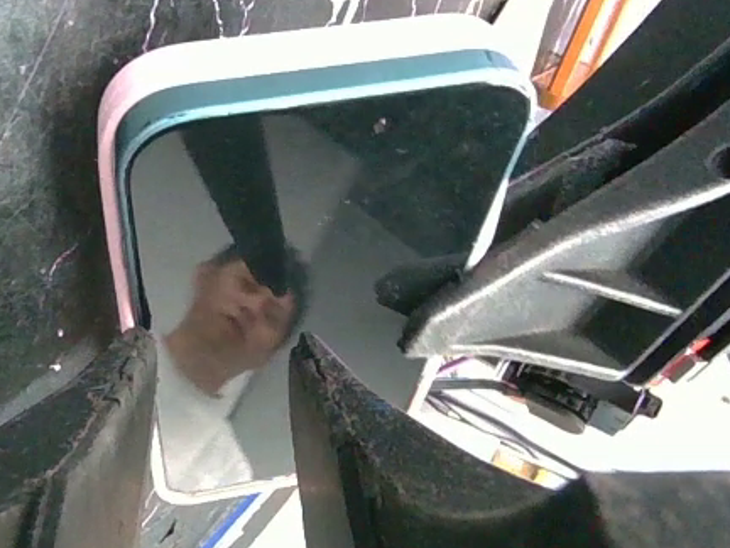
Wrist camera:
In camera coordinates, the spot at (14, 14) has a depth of nine centimetres.
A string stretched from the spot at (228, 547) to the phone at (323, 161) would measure twenty-seven centimetres.
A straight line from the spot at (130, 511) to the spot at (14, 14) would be eight centimetres long.
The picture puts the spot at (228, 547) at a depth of thirty-four centimetres.
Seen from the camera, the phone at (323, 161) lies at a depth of thirteen centimetres.
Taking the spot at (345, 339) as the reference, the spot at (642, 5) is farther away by forty-seven centimetres.
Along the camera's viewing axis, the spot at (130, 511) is eleven centimetres out.
